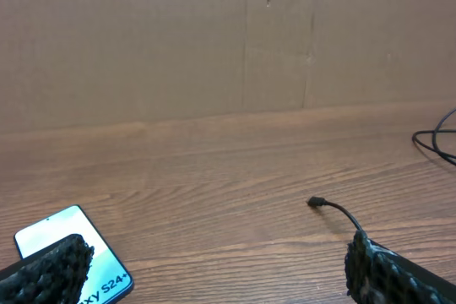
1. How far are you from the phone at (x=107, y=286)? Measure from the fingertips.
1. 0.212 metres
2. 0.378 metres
1.
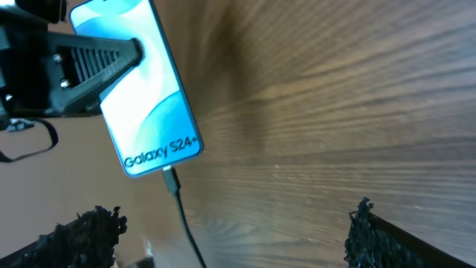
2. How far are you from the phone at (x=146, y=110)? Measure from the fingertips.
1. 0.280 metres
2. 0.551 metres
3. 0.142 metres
3.
